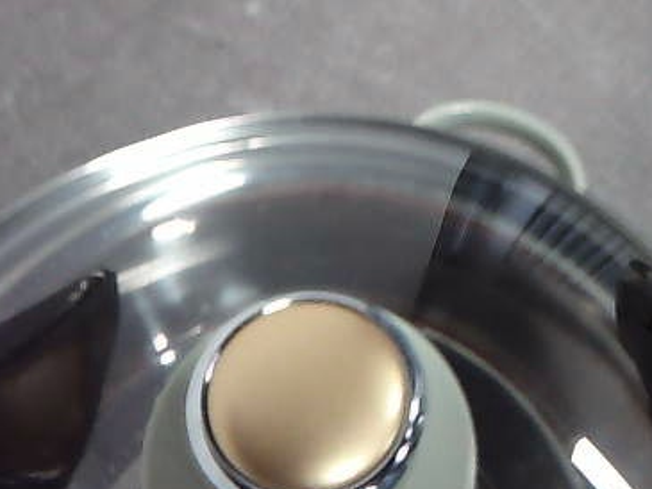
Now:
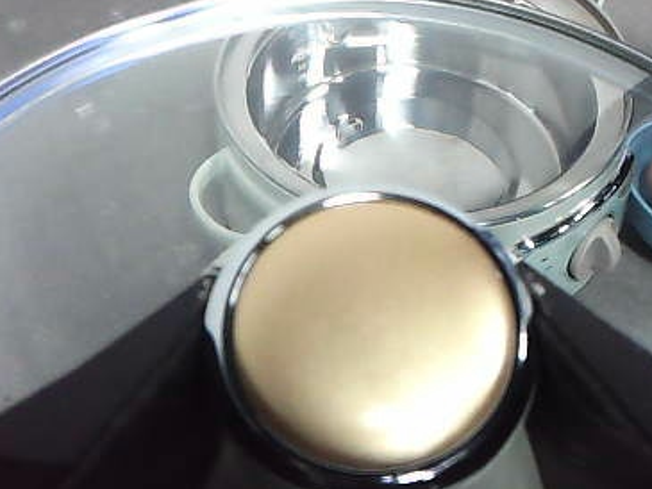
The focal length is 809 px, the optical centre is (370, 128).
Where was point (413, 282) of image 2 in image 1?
moved
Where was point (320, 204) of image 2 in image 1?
moved
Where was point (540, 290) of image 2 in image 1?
on the gripper
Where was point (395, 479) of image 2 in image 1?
moved
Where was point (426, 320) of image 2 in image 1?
moved
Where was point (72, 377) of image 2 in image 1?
on the gripper
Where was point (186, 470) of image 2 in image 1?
on the gripper
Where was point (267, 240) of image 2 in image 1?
moved
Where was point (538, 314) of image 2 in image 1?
on the gripper
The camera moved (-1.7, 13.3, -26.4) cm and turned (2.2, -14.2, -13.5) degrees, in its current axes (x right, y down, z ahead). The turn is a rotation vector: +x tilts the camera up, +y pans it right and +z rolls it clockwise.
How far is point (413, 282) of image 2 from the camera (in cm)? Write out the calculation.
In image 1: it moved, so can't triangulate
Depth by eye ≈ 10.1 cm
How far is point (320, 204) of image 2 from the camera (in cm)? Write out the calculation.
In image 1: it moved, so can't triangulate
Depth by eye ≈ 11.0 cm
